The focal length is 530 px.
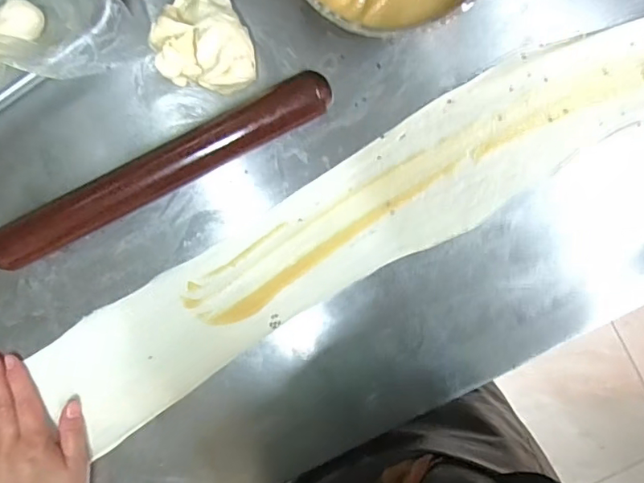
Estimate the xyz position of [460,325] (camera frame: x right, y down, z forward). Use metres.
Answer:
(0.125, 0.076, 0.467)

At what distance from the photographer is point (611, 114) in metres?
0.449

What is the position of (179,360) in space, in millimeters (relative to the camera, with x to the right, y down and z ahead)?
(-131, 110, 486)

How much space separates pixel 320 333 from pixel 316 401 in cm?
6.6

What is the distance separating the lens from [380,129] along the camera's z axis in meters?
0.468

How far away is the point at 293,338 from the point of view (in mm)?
480

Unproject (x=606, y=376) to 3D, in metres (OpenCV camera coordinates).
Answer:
(0.717, 0.341, 1.293)

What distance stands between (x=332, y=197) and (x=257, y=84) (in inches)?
4.68

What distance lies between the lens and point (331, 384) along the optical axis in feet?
1.582

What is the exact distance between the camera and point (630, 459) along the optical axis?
51.41 inches

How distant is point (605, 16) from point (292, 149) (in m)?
0.297

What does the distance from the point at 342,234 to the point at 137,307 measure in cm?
20.0

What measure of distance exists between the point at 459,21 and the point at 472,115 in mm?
87

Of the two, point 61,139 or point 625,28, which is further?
point 61,139

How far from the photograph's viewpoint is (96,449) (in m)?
0.495

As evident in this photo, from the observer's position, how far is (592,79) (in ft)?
1.481

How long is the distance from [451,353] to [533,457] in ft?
0.472

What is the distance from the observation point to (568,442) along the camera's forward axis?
1308 mm

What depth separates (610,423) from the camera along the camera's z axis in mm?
1298
